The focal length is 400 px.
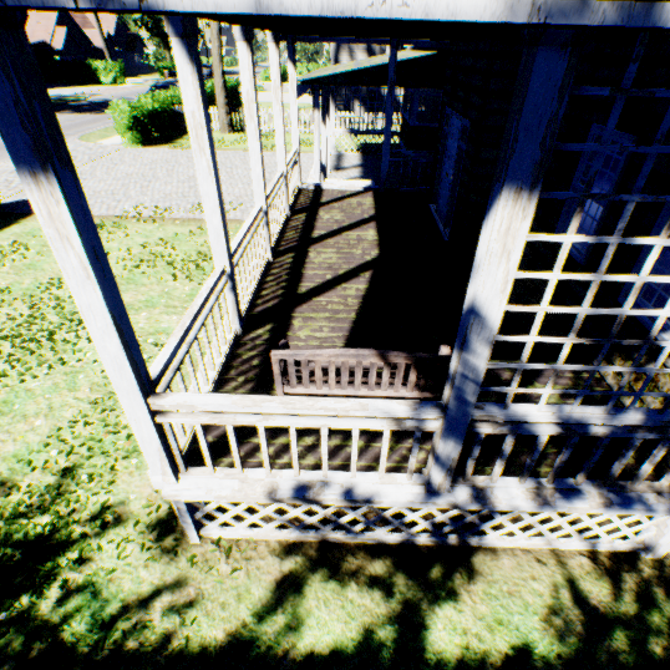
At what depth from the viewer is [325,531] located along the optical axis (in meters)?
4.18

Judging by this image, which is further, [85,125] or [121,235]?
[85,125]

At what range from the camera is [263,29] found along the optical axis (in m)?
6.75

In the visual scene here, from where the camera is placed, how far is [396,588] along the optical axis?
12.7 feet

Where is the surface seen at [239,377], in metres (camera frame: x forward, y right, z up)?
(4.99, -1.18, -0.54)

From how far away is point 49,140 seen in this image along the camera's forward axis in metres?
2.12

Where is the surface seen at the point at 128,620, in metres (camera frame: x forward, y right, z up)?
(3.66, -1.92, -2.68)

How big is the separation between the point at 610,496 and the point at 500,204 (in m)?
3.08

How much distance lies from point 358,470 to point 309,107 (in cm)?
3932

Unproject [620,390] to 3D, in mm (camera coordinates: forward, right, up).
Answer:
(2875, 2131, -415)

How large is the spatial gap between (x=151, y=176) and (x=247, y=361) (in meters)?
14.6

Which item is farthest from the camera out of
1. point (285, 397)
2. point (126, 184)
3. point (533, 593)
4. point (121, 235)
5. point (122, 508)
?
point (126, 184)

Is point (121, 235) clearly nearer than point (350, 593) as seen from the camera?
No

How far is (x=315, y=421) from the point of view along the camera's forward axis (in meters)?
3.22

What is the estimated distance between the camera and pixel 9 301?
8.31 meters

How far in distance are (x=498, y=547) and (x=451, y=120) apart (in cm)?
864

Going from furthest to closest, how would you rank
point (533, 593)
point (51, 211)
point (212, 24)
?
point (212, 24)
point (533, 593)
point (51, 211)

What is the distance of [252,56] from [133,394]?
5.43 m

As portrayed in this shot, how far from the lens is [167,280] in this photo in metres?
9.25

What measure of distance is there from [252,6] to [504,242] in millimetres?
1596

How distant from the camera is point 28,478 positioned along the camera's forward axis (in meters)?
4.95

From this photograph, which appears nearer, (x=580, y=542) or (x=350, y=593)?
(x=350, y=593)

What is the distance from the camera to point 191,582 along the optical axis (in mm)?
3938
